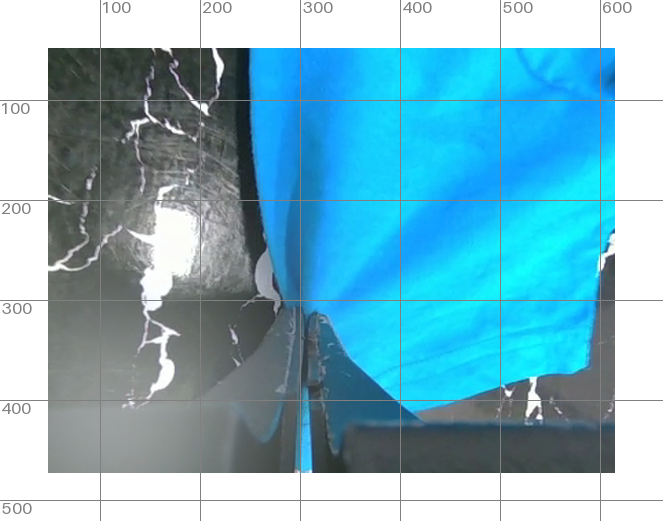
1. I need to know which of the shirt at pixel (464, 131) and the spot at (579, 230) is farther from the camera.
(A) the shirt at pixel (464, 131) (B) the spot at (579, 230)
(B) the spot at (579, 230)
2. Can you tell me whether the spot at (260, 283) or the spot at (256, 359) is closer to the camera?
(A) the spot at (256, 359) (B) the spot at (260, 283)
(A) the spot at (256, 359)
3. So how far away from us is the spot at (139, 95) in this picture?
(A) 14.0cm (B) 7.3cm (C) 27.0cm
(A) 14.0cm
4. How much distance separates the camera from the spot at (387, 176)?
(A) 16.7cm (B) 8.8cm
(A) 16.7cm
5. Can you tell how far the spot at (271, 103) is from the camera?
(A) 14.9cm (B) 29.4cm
(A) 14.9cm
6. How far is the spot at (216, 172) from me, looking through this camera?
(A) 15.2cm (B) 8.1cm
(A) 15.2cm
